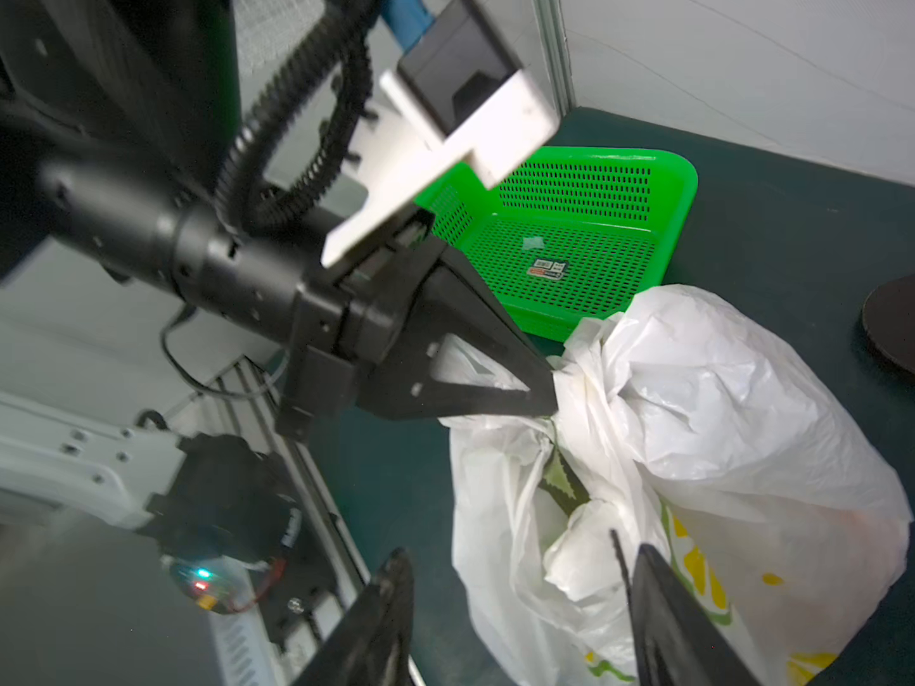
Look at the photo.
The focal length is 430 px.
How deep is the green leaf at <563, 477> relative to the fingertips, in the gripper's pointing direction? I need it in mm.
Roughly 85 millimeters.
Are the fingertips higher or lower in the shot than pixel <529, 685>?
In the shot, the fingertips appear higher than pixel <529, 685>.
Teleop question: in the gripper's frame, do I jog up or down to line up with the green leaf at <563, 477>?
Move down.
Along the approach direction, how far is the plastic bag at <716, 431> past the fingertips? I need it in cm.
Approx. 8 centimeters.
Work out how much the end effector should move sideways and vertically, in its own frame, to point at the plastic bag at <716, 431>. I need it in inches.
Move 3 inches right and 1 inch down.
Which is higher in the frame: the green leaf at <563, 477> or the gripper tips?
In the frame, the green leaf at <563, 477> appears higher than the gripper tips.
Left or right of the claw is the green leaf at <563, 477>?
I'm going with right.
